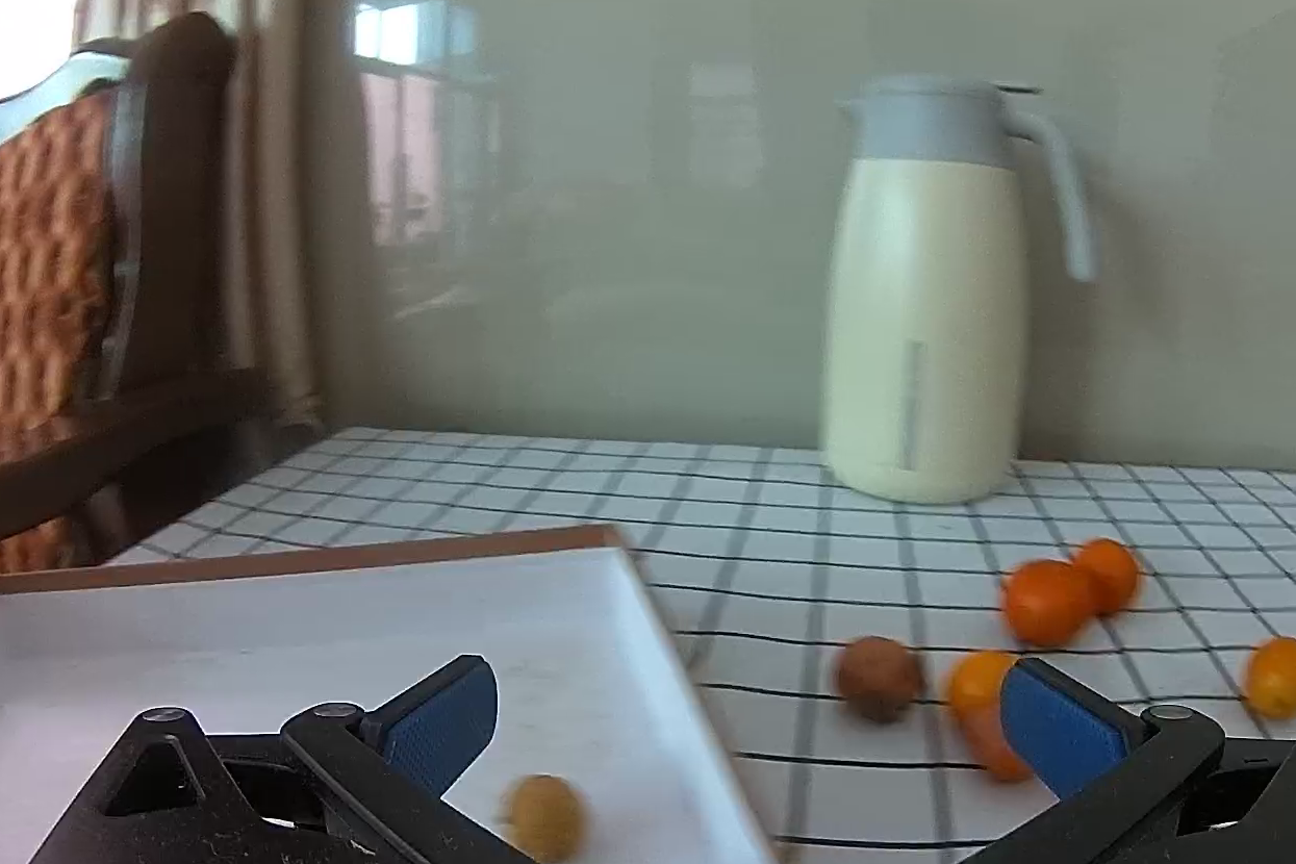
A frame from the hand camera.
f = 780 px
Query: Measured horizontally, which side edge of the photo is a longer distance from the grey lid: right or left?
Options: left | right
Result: left
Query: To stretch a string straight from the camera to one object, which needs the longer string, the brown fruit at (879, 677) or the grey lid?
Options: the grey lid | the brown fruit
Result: the grey lid
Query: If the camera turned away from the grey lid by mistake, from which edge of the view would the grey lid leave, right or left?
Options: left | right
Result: right
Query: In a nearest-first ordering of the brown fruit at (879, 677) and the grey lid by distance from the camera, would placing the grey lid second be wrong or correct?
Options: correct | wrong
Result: correct
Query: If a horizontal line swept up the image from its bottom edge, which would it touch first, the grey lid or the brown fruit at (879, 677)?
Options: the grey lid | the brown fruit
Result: the brown fruit
